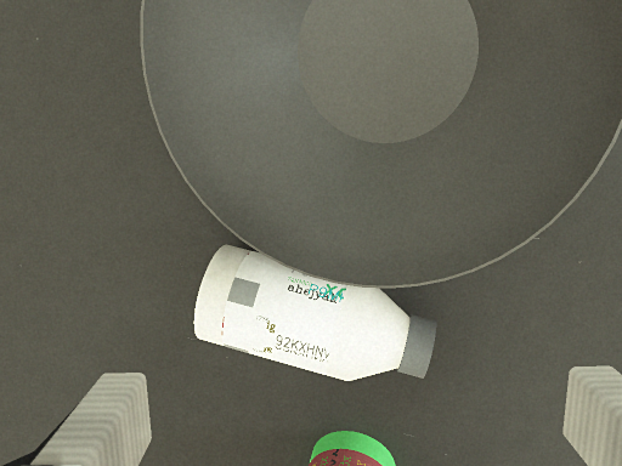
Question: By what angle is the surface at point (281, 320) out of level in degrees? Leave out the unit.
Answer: 24

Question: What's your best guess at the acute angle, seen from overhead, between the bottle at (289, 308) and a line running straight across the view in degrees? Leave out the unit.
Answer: 9

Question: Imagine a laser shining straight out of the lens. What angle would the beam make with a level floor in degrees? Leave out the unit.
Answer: 62

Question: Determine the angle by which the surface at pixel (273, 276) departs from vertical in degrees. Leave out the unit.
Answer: 19

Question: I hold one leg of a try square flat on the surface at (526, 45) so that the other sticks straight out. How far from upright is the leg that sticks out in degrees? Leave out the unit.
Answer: 48

